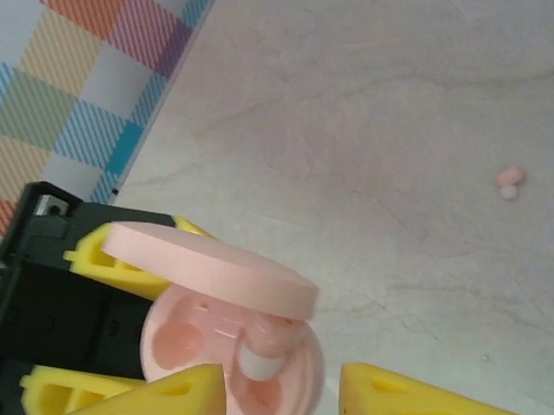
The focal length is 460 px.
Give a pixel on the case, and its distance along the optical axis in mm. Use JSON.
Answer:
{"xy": [211, 266], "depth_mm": 95}

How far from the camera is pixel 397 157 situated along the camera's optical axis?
0.426 metres

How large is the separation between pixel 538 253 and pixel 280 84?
0.322 metres

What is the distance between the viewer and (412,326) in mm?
380

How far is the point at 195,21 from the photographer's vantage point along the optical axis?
2.382ft

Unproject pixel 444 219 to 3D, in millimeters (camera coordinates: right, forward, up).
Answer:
(141, 386, -10)

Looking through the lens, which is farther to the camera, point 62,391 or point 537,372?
point 537,372

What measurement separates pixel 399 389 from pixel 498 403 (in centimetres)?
31.3

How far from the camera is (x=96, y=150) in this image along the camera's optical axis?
2.294ft

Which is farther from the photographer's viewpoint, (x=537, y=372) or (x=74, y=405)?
(x=537, y=372)

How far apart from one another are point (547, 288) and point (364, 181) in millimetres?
177

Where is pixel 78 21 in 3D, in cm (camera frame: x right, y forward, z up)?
(-26.3, 60.6, 24.7)

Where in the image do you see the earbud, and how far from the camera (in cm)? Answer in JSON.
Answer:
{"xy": [264, 357], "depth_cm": 11.1}

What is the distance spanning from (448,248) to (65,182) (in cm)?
55.9

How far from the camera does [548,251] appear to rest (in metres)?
0.337

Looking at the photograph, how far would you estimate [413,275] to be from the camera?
39.1 cm

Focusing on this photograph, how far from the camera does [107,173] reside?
730 mm

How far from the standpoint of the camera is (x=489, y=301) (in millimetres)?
352

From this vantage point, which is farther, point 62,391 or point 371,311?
point 371,311
